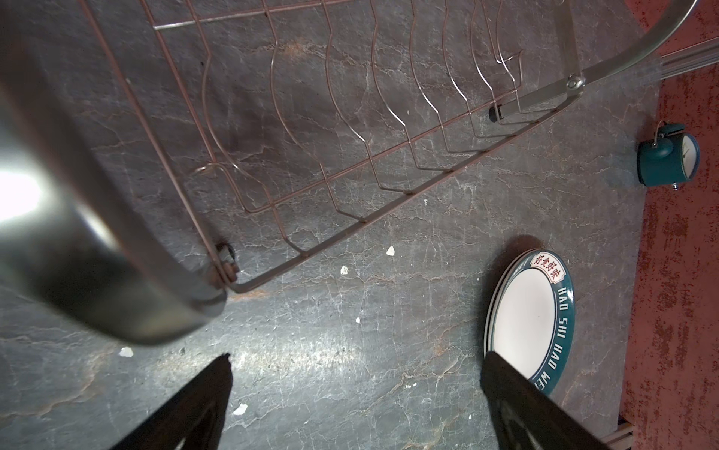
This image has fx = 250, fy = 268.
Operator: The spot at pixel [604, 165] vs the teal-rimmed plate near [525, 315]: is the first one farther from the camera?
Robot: yes
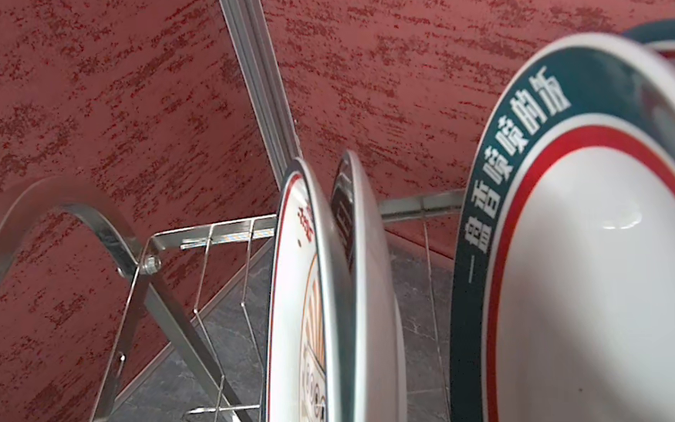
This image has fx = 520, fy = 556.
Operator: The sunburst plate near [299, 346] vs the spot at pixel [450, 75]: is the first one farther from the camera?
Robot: no
